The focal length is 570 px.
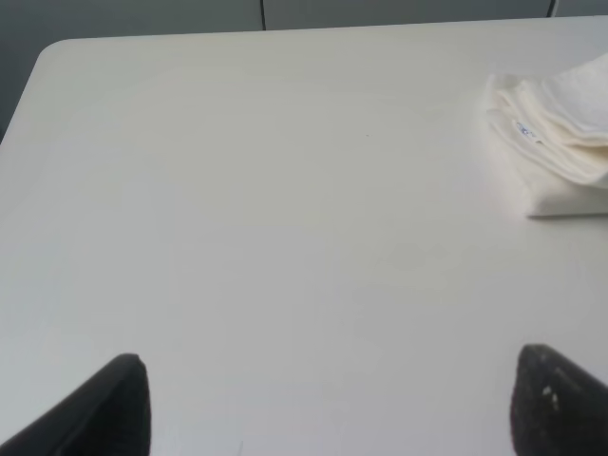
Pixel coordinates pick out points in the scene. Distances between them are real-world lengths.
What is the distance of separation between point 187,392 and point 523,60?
18.48 inches

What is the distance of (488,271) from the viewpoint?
0.435 m

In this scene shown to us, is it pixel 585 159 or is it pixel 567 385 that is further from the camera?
pixel 585 159

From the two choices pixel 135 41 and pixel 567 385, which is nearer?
pixel 567 385

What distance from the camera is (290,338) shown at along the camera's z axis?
15.51 inches

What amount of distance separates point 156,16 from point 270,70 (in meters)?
0.190

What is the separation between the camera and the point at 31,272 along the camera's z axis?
1.402 ft

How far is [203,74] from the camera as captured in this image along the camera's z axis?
1.896 feet

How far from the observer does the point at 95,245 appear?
0.443 m

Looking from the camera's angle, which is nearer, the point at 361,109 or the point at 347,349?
the point at 347,349

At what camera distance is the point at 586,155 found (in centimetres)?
46.0

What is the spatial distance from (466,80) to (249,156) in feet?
0.780

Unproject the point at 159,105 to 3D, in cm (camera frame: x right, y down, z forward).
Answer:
(-14.2, -11.9, 54.6)

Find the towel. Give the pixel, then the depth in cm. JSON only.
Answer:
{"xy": [560, 133], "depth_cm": 48.5}

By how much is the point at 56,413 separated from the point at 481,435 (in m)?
0.312

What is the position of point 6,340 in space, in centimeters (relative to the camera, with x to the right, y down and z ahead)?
(-20.4, 7.3, 39.2)

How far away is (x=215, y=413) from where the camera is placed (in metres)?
0.359

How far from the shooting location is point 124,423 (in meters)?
0.107
